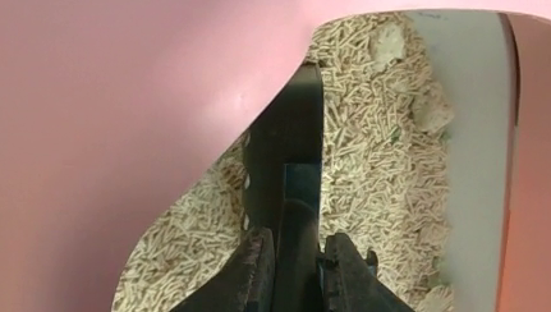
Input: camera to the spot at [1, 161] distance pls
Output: That's 103 mm.
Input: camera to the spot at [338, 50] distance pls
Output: That's 273 mm.
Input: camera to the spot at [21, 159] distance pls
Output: That's 101 mm.
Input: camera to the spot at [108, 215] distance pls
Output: That's 94 mm.
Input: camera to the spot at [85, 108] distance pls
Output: That's 92 mm.
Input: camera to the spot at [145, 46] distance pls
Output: That's 88 mm.
